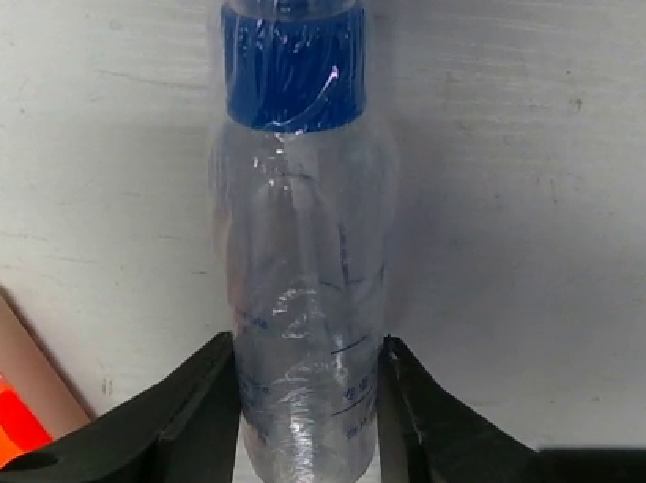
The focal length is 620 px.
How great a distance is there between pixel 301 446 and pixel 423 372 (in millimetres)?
35

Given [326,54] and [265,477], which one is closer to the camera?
[326,54]

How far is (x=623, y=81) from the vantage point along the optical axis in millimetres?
114

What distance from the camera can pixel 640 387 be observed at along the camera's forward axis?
0.155 metres

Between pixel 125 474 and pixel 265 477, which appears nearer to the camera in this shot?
pixel 125 474

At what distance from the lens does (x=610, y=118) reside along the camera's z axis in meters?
0.118

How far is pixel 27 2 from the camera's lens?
0.116 meters

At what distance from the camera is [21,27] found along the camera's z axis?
11.9 centimetres

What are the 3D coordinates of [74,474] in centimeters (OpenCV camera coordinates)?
(-2.7, 2.5, 6.5)

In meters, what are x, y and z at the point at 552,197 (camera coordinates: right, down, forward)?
(0.048, -0.009, 0.128)

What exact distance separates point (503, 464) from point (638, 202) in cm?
8.0

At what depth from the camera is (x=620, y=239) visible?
0.434 feet

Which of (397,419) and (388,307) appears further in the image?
(388,307)

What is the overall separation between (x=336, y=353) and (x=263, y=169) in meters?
0.041

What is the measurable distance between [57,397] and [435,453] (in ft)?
0.421

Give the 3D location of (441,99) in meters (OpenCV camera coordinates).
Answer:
(0.023, -0.027, 0.119)

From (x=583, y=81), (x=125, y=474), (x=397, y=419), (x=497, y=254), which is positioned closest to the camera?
(x=125, y=474)

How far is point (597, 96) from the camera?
116 millimetres

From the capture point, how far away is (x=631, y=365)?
15.1cm

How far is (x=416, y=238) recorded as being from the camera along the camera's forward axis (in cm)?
13.7

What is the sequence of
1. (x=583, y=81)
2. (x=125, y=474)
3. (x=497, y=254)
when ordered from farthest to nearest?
(x=497, y=254) → (x=583, y=81) → (x=125, y=474)

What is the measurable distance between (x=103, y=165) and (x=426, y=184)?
2.70 inches

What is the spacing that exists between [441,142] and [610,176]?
0.035 metres
